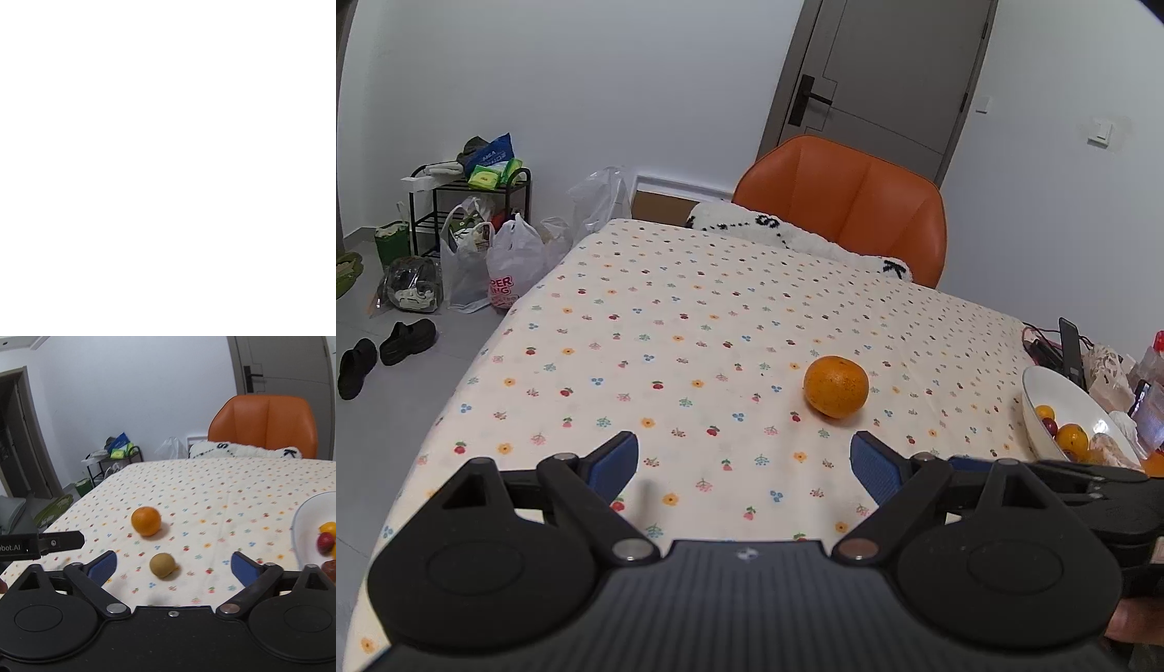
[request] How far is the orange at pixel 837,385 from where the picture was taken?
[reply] Estimated at 23.5 centimetres.
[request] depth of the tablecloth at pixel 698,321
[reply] About 31.0 centimetres from the camera.
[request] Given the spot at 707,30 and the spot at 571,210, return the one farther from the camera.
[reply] The spot at 571,210, it's more distant.
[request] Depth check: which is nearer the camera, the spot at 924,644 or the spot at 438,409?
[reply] The spot at 924,644 is closer to the camera.
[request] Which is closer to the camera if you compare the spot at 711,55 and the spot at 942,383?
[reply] Pretty sure it's the spot at 942,383.
